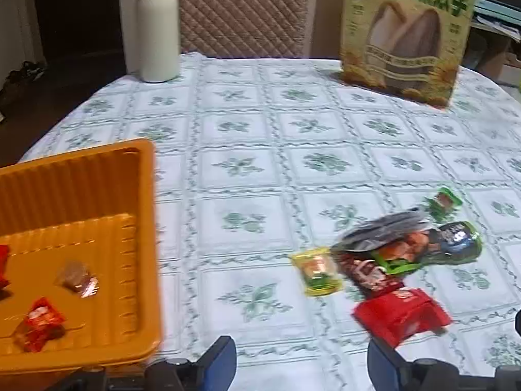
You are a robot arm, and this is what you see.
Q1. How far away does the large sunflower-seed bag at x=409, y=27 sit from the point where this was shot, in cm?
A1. Approx. 48.5 cm

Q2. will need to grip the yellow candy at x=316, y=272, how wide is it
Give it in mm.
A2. Approx. 31 mm

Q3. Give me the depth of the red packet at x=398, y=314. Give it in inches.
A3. Approx. 10.9 in

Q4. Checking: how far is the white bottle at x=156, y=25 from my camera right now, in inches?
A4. Approx. 18.8 in

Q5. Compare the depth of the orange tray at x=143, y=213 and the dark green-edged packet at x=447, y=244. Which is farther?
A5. The dark green-edged packet

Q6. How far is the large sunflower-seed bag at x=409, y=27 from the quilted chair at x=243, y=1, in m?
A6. Approx. 0.765 m

